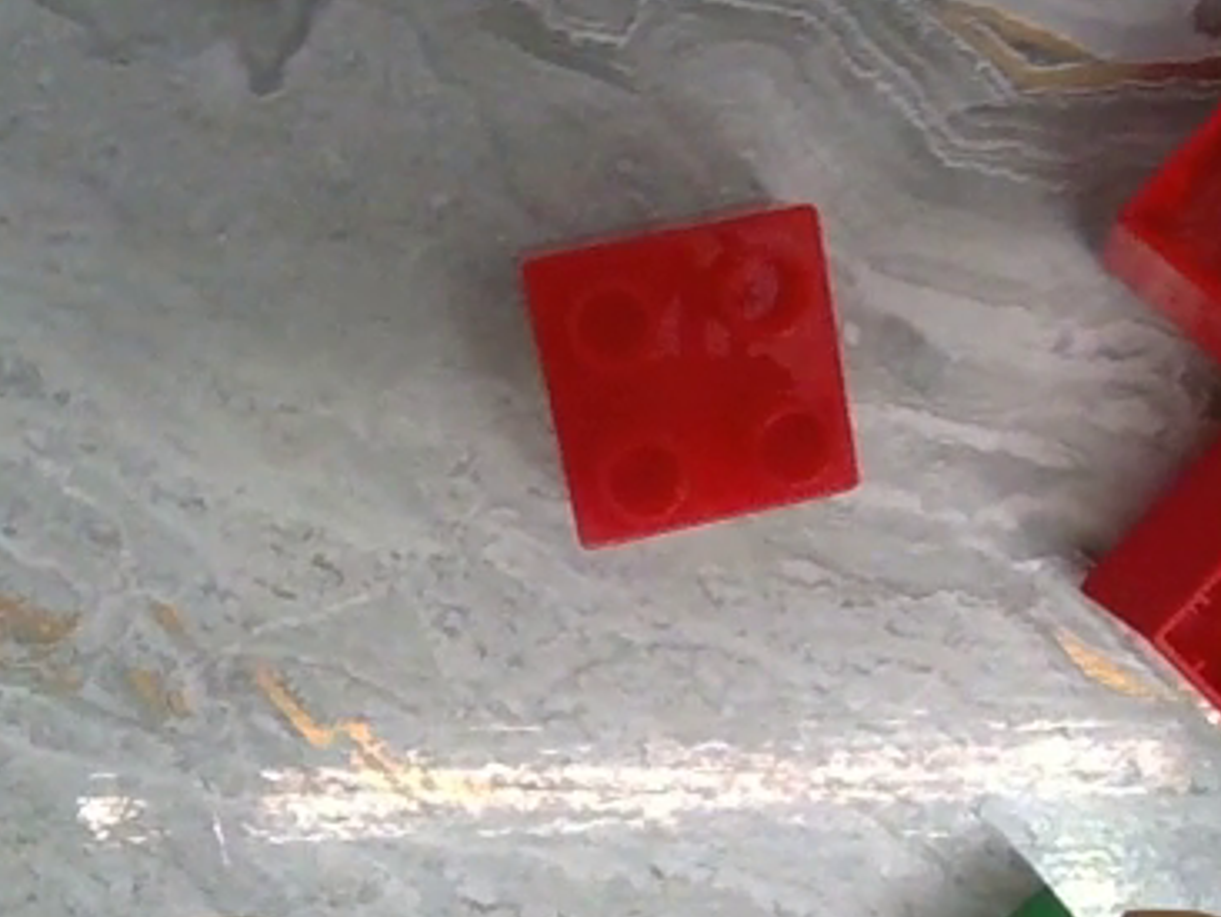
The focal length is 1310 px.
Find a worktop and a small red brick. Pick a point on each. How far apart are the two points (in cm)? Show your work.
Worktop: pixel (58, 265), depth ≈ 14.4 cm
Small red brick: pixel (688, 371), depth ≈ 13.8 cm
Offset in the image plane ≈ 7.1 cm
Depth offset = 14.4 − 13.8 = 0.6 cm
Distance = √(offset in the image plane² + depth offset²) = √(7.1² + 0.6²) = 7.1 cm
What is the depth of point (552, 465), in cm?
15.8
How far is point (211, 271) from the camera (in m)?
0.15
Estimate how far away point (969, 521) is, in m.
0.17
